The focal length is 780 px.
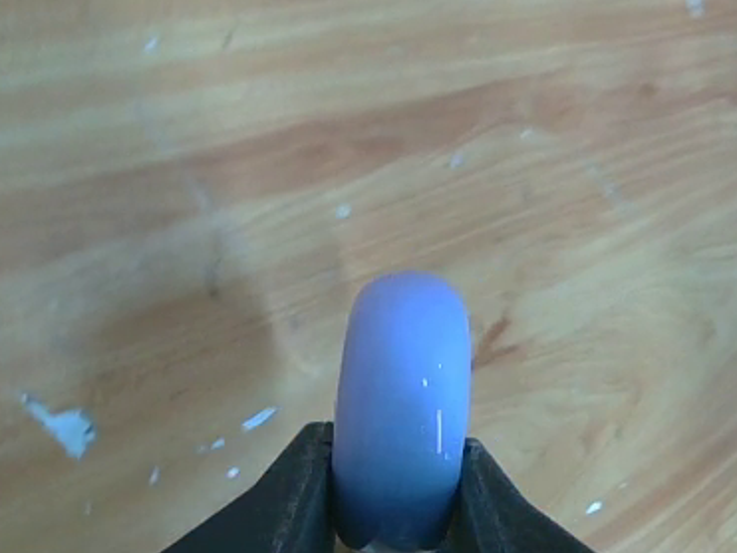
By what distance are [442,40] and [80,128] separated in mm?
100

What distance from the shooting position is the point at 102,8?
6.37 inches

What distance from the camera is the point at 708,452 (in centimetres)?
28.0

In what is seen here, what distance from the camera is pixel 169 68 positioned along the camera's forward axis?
0.169 m

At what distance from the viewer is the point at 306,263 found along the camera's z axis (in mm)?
186

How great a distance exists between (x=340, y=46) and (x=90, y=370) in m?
0.097

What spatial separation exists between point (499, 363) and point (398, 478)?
0.116 meters

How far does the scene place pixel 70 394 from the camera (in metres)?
0.154

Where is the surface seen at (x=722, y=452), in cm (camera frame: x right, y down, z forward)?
(13.5, 6.7, 28.6)

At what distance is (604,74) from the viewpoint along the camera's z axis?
251mm

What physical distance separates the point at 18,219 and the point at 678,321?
0.215 m

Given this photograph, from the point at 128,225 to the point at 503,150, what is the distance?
111 mm

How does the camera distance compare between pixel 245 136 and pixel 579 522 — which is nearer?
pixel 245 136

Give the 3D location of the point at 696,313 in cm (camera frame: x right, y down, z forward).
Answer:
(11.9, 1.3, 27.8)

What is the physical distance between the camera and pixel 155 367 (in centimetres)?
16.4

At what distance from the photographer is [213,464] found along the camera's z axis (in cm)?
17.0

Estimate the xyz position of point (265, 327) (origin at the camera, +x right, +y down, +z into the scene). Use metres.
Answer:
(-0.024, 0.012, 0.179)

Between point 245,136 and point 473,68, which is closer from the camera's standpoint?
point 245,136

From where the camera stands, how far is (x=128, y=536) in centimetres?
15.8

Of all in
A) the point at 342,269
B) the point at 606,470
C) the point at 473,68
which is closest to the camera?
the point at 342,269

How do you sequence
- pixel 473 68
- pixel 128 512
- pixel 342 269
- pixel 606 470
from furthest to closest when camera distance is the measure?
pixel 606 470
pixel 473 68
pixel 342 269
pixel 128 512

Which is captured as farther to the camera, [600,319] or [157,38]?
[600,319]
